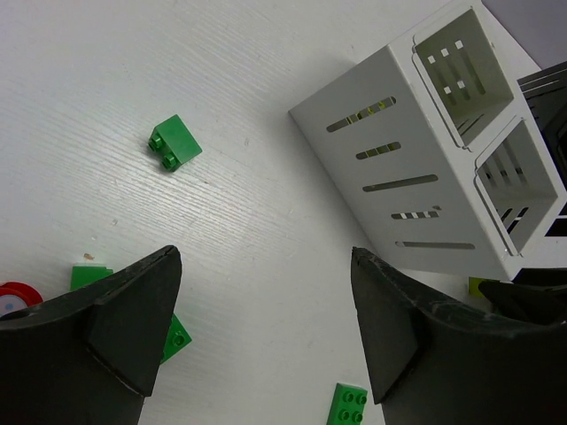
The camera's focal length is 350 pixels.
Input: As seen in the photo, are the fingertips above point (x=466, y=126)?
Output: no
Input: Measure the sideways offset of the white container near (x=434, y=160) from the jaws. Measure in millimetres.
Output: 111 millimetres right
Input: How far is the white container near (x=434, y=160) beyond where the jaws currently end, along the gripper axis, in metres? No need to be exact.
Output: about 0.10 metres
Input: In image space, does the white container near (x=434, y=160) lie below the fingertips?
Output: no
